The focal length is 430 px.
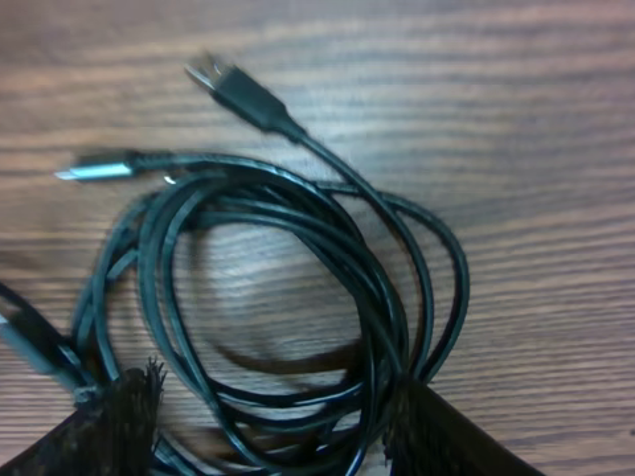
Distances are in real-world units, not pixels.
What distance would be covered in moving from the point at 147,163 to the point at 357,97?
0.277 feet

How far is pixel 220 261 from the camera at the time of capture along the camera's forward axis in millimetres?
168

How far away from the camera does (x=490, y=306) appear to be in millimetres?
168

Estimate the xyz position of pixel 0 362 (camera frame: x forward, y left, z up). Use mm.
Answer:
(170, 135, -53)

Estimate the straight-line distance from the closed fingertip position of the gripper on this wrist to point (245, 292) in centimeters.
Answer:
7.8

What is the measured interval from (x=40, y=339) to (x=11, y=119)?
9.1cm

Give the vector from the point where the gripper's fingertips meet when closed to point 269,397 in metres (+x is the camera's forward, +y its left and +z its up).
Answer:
(0.072, 0.010, -0.028)

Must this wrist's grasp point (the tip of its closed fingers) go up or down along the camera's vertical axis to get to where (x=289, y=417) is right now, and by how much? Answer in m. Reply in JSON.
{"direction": "down", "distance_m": 0.037}

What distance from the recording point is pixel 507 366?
0.554ft

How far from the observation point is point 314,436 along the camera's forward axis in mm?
168

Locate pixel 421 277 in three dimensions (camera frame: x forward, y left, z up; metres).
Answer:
(0.165, -0.038, -0.015)

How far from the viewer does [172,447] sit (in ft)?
0.560

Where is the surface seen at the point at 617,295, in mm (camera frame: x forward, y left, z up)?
(167, -110, -21)

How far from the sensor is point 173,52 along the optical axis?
0.538 feet

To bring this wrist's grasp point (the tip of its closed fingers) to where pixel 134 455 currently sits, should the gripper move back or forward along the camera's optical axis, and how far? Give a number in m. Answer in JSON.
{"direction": "back", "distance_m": 0.019}

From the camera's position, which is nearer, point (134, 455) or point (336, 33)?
point (134, 455)

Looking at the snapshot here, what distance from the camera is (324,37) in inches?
6.43

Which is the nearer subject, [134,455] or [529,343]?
[134,455]

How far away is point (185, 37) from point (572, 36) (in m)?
0.144

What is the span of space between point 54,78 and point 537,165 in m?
0.191

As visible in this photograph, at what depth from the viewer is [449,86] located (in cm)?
16.4

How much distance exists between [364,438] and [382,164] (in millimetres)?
102

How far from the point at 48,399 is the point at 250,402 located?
3.46 inches

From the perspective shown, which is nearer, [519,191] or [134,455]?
[134,455]

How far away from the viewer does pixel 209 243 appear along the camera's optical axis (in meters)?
0.168
